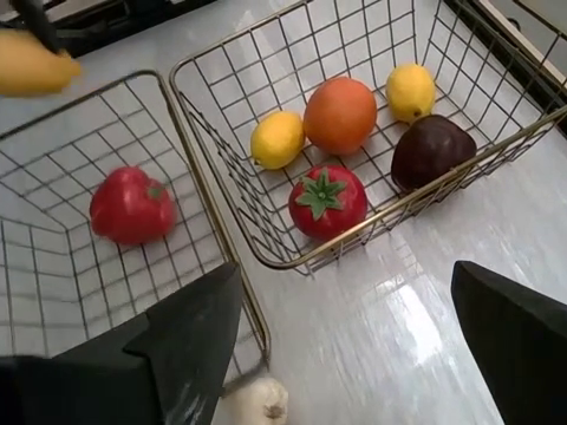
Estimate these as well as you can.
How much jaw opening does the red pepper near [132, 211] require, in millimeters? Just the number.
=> 72
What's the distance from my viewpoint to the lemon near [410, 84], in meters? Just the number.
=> 0.392
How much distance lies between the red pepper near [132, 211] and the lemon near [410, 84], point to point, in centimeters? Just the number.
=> 29.9
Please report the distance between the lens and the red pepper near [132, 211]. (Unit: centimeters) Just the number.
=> 35.1
